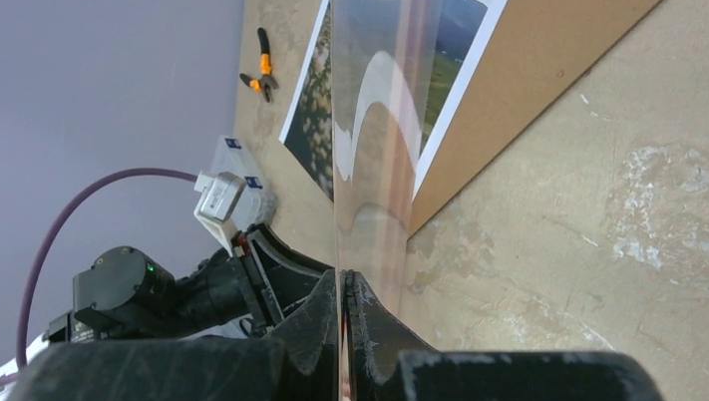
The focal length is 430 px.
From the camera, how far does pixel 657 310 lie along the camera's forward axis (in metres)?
0.26

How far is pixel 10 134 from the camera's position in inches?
25.88

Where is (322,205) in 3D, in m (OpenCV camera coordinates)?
(-0.042, 0.007, 0.571)

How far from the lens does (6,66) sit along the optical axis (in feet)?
2.11

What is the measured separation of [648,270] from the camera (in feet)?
0.88

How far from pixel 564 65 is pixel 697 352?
0.660 feet

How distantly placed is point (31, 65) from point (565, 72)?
0.75 meters

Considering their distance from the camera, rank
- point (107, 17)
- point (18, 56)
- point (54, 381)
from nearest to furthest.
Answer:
point (54, 381), point (18, 56), point (107, 17)

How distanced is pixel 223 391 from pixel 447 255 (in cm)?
38.2

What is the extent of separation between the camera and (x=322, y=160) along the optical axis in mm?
573

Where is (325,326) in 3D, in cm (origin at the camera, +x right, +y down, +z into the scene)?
(-0.6, 2.7, 9.1)

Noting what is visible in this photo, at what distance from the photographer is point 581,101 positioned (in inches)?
11.95

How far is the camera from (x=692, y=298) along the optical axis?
0.816 ft

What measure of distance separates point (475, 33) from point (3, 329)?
0.82 meters

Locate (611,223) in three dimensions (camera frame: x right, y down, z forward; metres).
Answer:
(0.170, 0.015, 0.285)

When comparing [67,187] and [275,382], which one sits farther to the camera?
[67,187]

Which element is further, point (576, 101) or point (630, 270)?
point (576, 101)

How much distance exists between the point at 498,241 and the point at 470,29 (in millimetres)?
186

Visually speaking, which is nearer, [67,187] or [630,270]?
[630,270]

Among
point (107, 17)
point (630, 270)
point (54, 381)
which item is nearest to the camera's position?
point (54, 381)

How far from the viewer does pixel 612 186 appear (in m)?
0.29

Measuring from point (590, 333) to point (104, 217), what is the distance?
75.8cm

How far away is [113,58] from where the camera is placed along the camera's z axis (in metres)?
0.72
